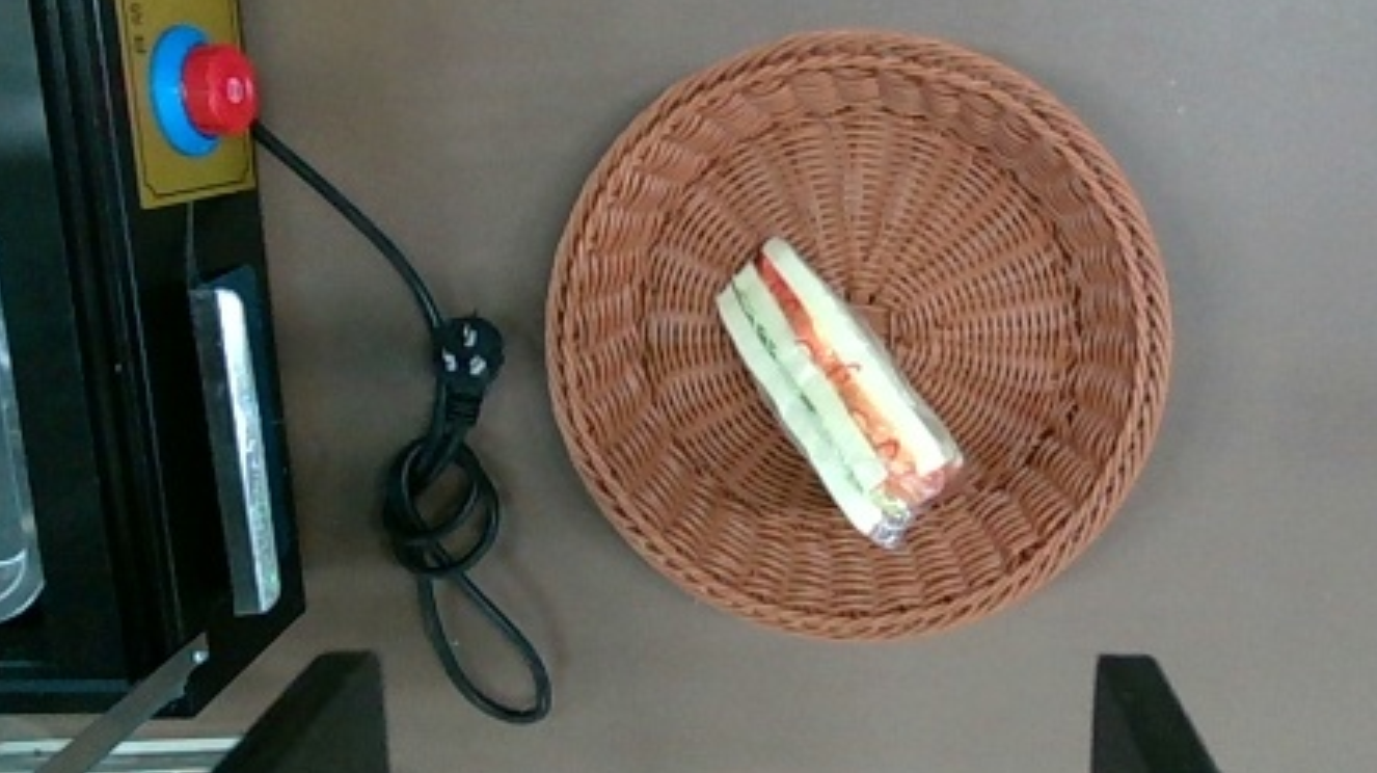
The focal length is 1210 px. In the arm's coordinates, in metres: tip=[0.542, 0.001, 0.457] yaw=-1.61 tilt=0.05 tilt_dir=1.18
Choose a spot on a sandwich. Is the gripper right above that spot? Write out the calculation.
Sandwich: pixel (839, 394)
Spot straight below the gripper: (851, 258)
Offset right in the image ≈ -0.003 m
Offset up in the image ≈ -0.051 m
Image right, in the arm's axes = (cos(yaw), sin(yaw)) = (cos(-1.61), sin(-1.61)) = (-0.039, -0.999)
Image up, in the arm's axes = (-sin(yaw), cos(yaw)) = (0.999, -0.039)
Move = offset right * image right + offset up * image up = -0.003 * (-0.039, -0.999) + (-0.051) * (0.999, -0.039) = (-0.051, 0.005) m
Goal = tip + move = (0.542, 0.001) + (-0.051, 0.005) = (0.491, 0.006) m
Distance to move = sqrt((-0.051)^2 + 0.005^2) = 0.051 m
Lined up (within 0.02 m)? 0.051 >= 0.02, so no
